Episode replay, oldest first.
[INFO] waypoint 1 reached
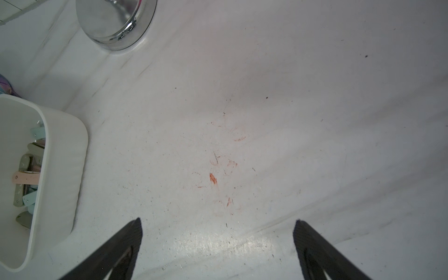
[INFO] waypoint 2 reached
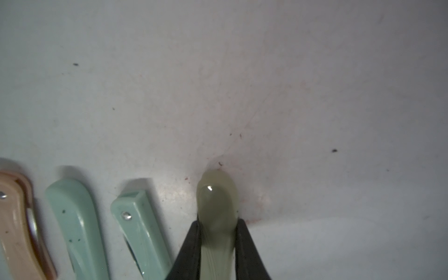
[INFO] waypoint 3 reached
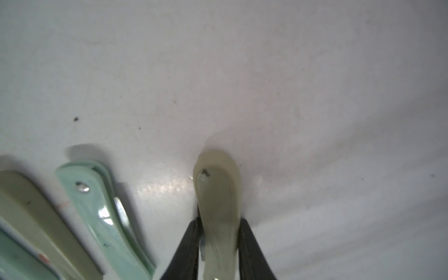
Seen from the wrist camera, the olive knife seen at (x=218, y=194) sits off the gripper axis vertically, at 1.3 inches up.
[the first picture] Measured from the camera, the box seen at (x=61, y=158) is 9.3 inches away.
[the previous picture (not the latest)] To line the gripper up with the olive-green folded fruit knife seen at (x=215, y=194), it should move 0.1 inches to the left and 1.1 inches up.
